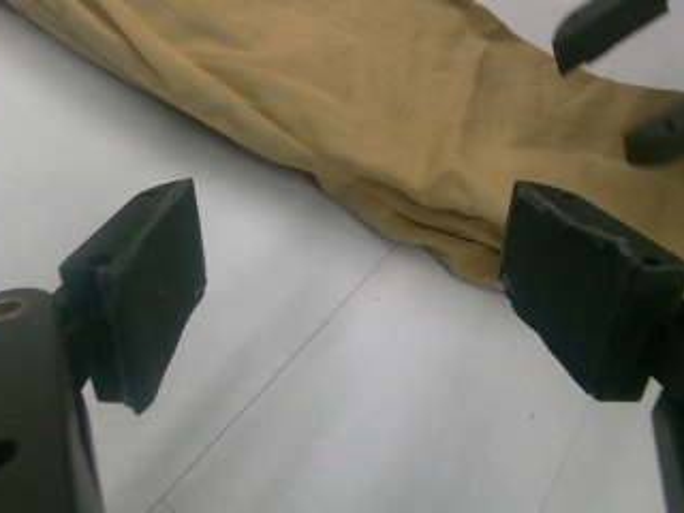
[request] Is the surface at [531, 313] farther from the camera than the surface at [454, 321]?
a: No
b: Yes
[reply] a: No
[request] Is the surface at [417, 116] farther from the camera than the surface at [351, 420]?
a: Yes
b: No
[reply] a: Yes
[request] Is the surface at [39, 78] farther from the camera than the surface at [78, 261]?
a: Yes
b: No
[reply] a: Yes
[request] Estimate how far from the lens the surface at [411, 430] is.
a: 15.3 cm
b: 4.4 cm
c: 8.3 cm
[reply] a: 15.3 cm
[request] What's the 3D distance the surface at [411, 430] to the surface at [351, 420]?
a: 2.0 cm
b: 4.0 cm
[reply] a: 2.0 cm
